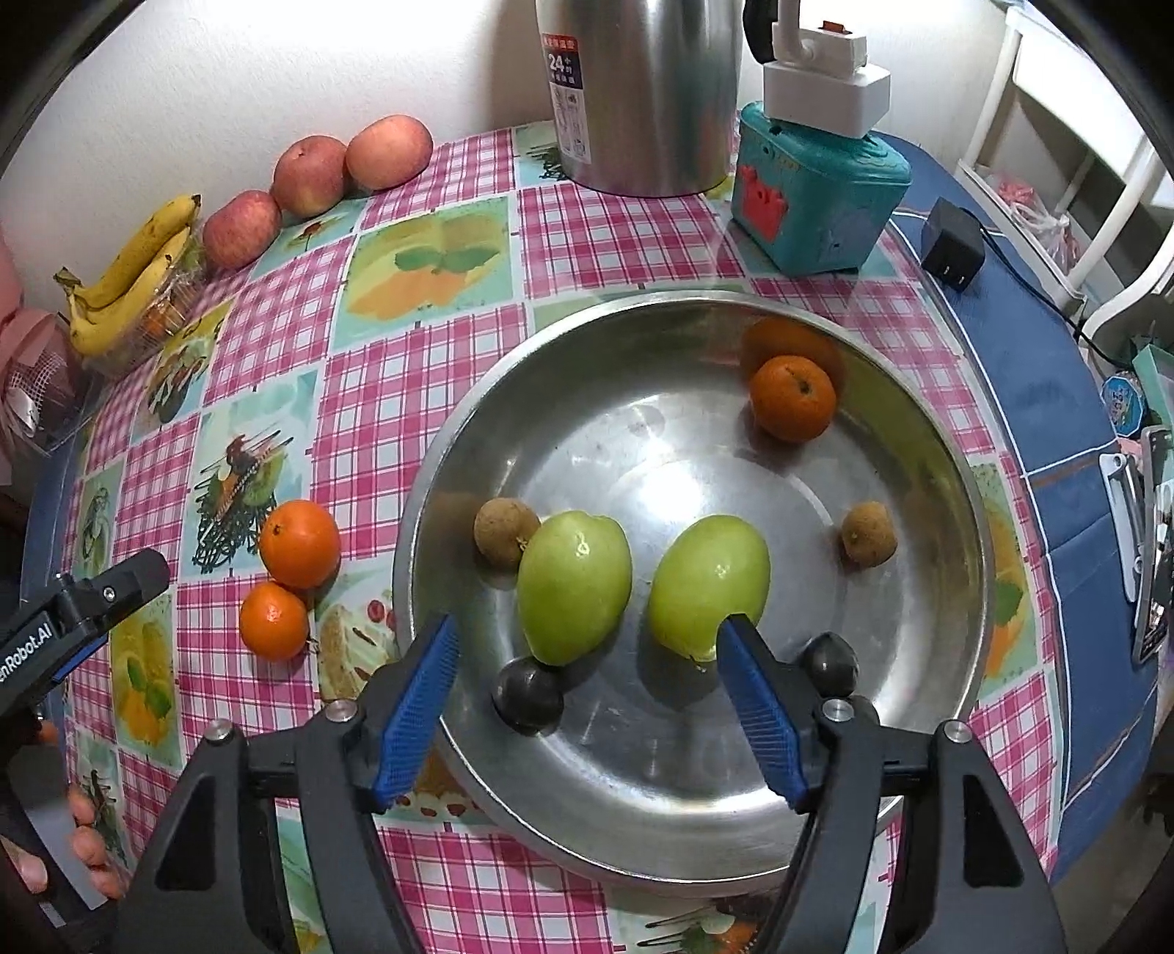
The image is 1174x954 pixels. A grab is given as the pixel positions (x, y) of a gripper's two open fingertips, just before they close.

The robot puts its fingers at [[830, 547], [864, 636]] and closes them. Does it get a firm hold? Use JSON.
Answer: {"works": false, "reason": "finger_hits_object"}

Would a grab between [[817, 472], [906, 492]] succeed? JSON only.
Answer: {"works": false, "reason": "misses"}

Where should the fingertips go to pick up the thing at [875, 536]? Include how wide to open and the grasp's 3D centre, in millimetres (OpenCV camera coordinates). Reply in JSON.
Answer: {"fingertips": [[843, 473], [886, 605]], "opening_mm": 61, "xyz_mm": [120, 14, 164]}

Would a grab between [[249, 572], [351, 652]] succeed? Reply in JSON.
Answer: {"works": true}

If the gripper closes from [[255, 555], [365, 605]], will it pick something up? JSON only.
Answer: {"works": true}

